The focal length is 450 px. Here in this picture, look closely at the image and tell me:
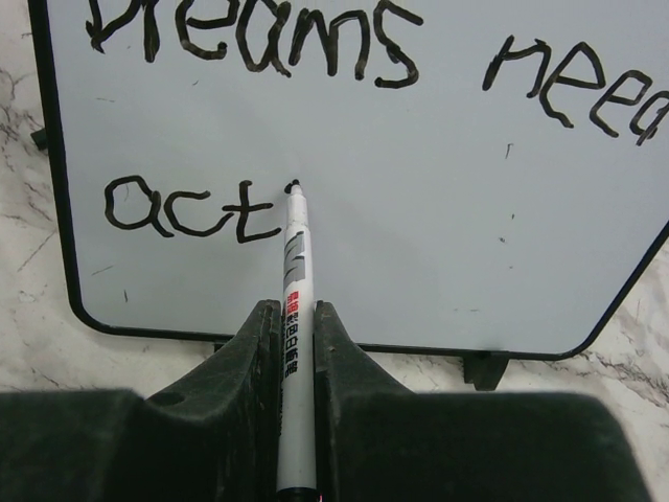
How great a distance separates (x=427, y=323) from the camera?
246 millimetres

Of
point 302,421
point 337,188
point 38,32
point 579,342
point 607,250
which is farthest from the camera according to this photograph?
point 579,342

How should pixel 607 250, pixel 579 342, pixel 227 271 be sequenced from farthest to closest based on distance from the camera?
pixel 579 342 → pixel 607 250 → pixel 227 271

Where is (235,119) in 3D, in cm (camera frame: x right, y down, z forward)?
(-3.9, -5.1, 17.5)

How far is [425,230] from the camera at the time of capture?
0.213 meters

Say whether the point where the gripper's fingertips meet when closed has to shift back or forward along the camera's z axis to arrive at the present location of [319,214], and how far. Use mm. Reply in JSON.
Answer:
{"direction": "forward", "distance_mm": 54}

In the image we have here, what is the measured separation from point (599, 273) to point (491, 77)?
13.4cm

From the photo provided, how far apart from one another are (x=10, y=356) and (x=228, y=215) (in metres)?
0.146

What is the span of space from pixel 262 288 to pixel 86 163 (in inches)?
3.79

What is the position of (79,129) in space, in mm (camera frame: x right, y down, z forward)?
(-99, -47, 171)

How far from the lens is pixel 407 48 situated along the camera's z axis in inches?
6.55

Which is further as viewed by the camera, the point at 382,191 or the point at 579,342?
the point at 579,342

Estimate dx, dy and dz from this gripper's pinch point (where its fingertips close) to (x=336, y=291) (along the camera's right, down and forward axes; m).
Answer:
(0.012, 0.000, 0.079)

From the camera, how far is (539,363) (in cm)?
31.7

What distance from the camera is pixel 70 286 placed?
21.2cm

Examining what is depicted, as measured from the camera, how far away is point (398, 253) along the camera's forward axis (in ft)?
0.715

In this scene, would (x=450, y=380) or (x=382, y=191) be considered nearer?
(x=382, y=191)

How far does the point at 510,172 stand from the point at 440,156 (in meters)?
0.034

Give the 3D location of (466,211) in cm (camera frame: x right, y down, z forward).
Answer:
(6.0, -1.8, 20.9)

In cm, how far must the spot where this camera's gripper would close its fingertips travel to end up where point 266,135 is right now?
7.5

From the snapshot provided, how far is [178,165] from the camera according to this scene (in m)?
0.184

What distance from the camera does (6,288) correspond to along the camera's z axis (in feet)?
0.788

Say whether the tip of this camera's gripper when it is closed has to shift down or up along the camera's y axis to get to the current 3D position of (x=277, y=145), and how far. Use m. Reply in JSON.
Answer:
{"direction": "up", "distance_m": 0.063}

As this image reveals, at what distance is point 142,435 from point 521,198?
0.669 feet

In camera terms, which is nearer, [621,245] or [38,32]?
[38,32]

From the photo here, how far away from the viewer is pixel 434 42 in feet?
0.544

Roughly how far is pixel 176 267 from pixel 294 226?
76 mm
